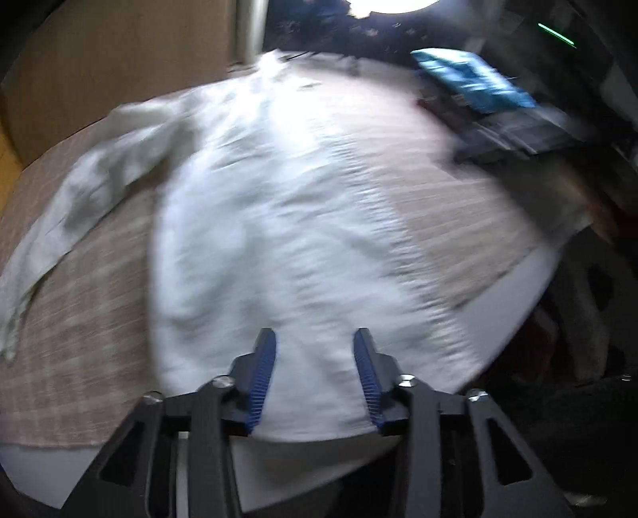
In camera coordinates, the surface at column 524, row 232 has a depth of 31 cm.
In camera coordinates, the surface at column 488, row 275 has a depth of 25 cm.
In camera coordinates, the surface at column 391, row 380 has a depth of 8 cm.
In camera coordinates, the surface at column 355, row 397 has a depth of 15 cm.
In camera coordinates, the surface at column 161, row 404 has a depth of 6 cm.
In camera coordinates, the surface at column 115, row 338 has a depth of 14 cm.
